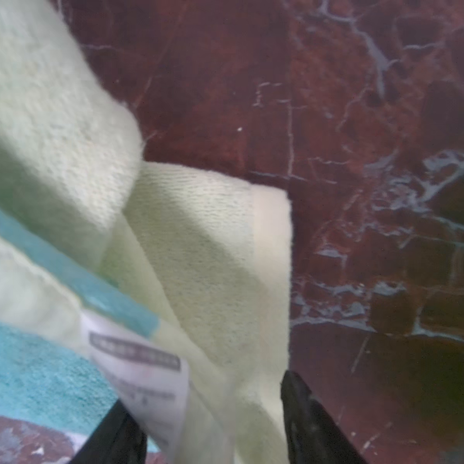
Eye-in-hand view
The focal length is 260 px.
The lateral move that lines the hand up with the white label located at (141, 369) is 0.7 inches to the left.
